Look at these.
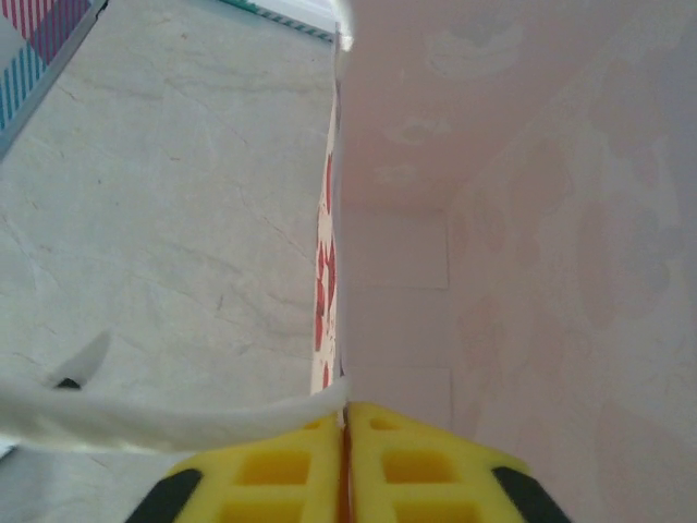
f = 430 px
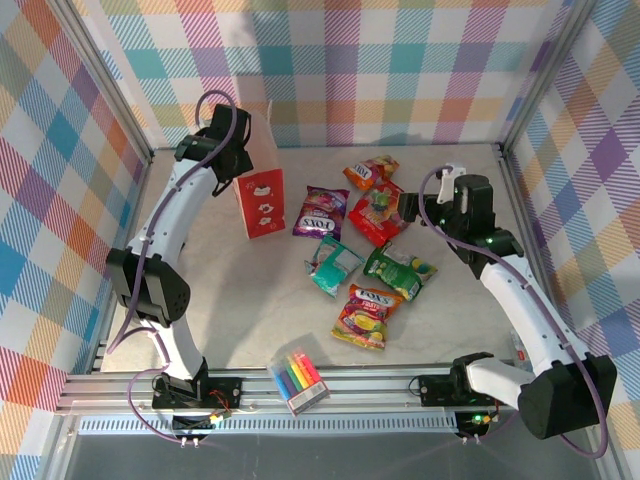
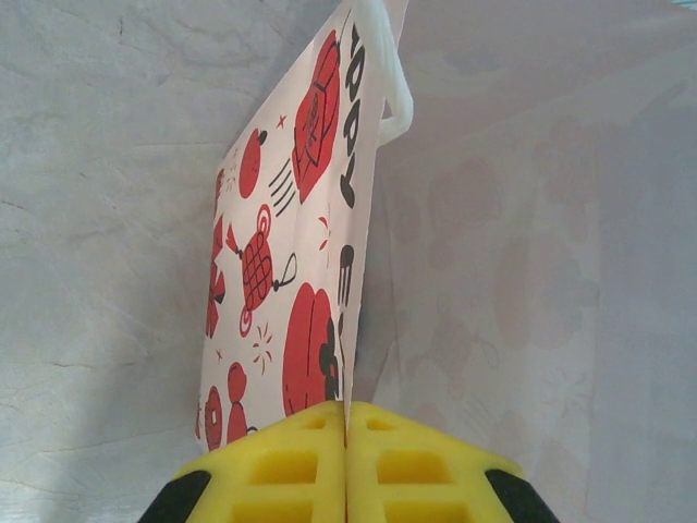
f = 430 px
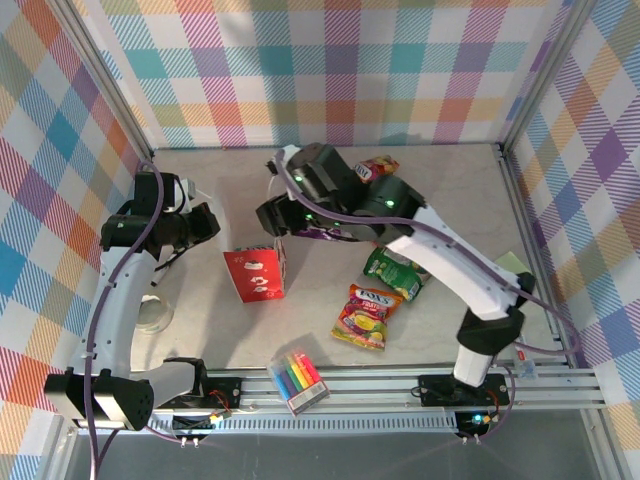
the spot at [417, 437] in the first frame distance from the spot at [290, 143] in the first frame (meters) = 0.34
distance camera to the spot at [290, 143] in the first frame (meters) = 0.38
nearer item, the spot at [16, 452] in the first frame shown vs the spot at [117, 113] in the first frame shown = spot at [16, 452] in the first frame shown
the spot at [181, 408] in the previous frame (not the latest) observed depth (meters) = 0.30
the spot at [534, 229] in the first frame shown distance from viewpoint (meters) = 0.26
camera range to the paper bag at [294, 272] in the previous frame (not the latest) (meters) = 0.15
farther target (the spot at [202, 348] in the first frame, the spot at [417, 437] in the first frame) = spot at [202, 348] in the first frame
